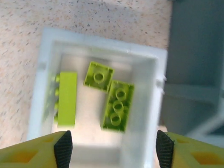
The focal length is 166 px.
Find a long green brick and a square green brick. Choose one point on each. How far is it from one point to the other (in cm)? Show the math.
Long green brick: at (67, 98), depth: about 19.0 cm
Square green brick: at (98, 76), depth: about 20.8 cm
Gap in the image plane: about 4.3 cm
Depth gap = 20.8 - 19.0 = 1.8 cm
Distance = sqrt(gap in the image plane^2 + depth gap^2) = sqrt(4.3^2 + 1.8^2) = 4.7 cm
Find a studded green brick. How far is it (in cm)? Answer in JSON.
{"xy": [118, 105], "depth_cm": 21.5}
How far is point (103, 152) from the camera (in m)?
0.232
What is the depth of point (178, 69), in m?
0.209
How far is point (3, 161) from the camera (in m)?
0.059
